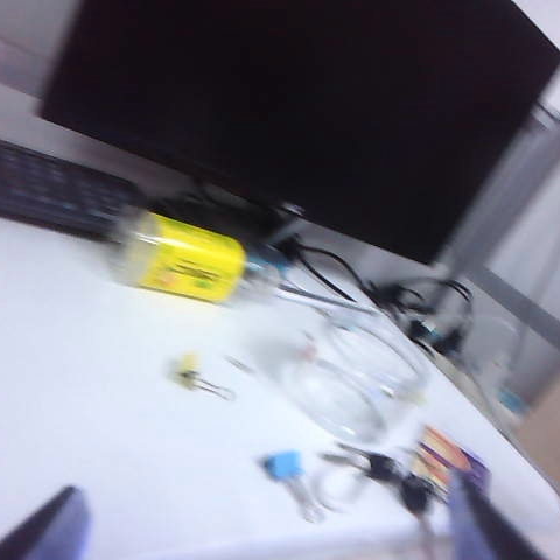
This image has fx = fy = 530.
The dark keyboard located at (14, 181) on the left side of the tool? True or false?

True

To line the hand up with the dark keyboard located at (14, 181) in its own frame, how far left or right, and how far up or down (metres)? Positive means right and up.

-0.246, -0.064

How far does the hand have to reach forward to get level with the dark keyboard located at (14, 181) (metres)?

0.364

